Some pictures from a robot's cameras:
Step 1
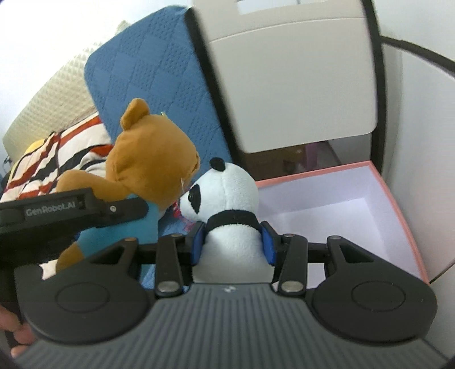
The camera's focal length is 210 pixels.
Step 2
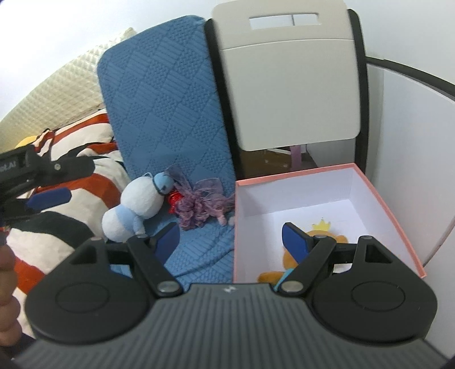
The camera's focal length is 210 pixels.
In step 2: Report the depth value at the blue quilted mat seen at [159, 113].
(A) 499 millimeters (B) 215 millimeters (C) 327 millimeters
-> (A) 499 millimeters
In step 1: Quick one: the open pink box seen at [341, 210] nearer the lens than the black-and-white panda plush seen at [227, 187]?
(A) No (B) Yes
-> (A) No
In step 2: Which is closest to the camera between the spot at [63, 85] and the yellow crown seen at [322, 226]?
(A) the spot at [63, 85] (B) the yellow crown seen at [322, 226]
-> (B) the yellow crown seen at [322, 226]
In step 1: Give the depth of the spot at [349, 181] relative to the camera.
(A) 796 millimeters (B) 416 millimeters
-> (B) 416 millimeters
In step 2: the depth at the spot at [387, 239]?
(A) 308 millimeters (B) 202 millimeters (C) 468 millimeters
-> (A) 308 millimeters
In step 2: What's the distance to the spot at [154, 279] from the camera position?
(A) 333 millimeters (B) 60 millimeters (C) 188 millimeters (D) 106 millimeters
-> (B) 60 millimeters
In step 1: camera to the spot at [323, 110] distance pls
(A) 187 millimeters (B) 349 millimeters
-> (B) 349 millimeters
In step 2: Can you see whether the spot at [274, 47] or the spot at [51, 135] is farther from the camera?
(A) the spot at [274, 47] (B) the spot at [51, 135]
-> (B) the spot at [51, 135]
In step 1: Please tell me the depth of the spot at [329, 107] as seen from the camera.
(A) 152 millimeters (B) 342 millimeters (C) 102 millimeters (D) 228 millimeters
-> (B) 342 millimeters
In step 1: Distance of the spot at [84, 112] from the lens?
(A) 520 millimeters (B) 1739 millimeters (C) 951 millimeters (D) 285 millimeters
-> (C) 951 millimeters
